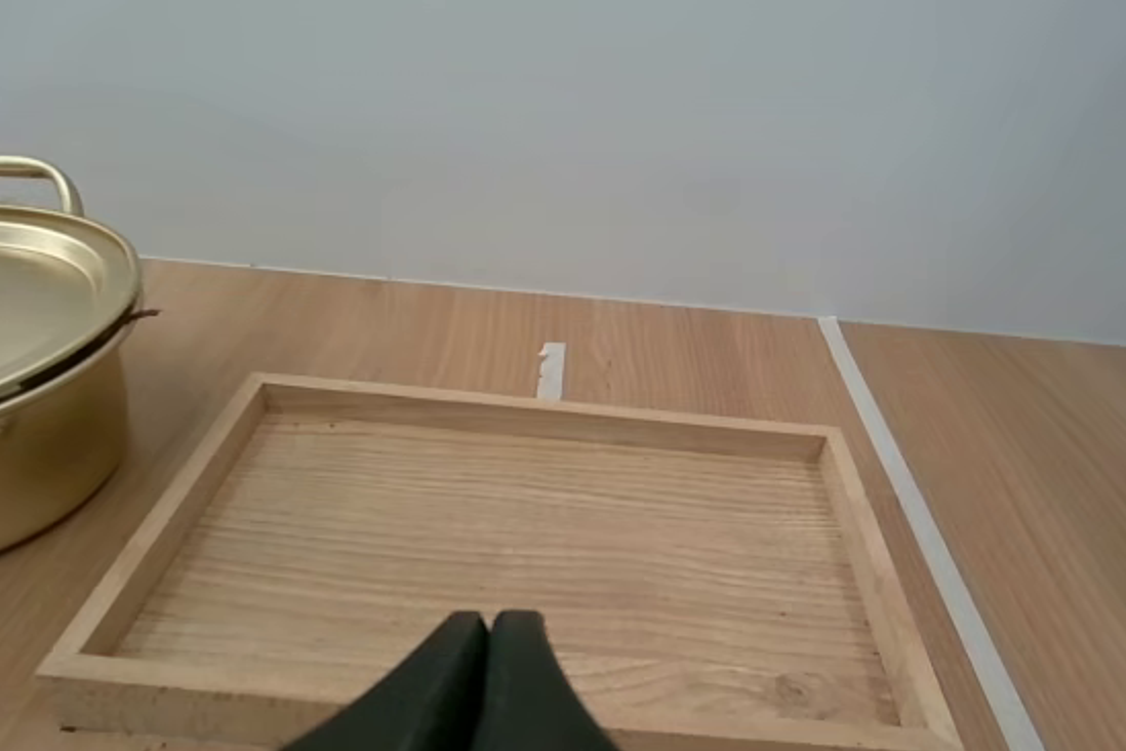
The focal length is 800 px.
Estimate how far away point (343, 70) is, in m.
0.414
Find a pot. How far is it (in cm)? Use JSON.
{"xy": [15, 413], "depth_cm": 25.2}
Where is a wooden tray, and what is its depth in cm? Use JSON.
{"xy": [540, 417], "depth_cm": 34.6}
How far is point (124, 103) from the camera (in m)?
0.427
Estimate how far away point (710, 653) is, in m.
0.264
